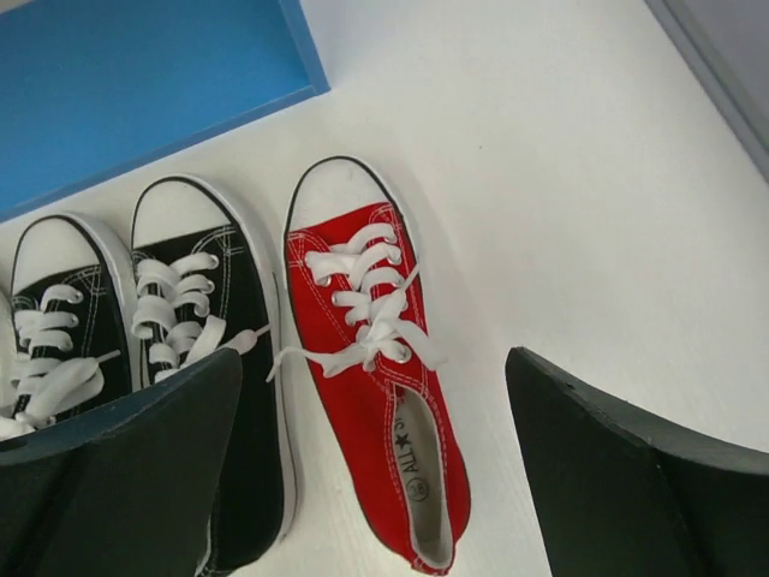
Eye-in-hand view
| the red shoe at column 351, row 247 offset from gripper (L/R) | 1.5 centimetres left. |
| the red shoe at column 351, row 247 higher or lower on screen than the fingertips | Higher. |
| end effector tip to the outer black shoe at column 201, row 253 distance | 18.7 centimetres. |
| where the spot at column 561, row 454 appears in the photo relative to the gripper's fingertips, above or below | Below. |
